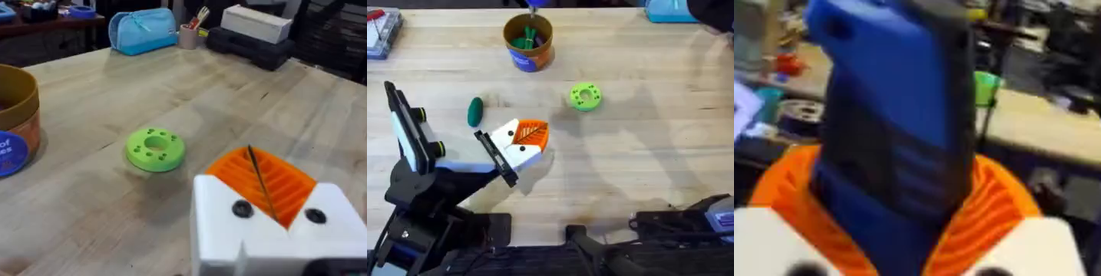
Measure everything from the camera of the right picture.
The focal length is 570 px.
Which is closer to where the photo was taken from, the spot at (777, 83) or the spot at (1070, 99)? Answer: The spot at (777, 83)
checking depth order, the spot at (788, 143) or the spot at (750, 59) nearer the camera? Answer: The spot at (788, 143)
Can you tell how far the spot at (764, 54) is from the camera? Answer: 2.43 m
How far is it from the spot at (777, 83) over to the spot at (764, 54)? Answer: 0.18 m
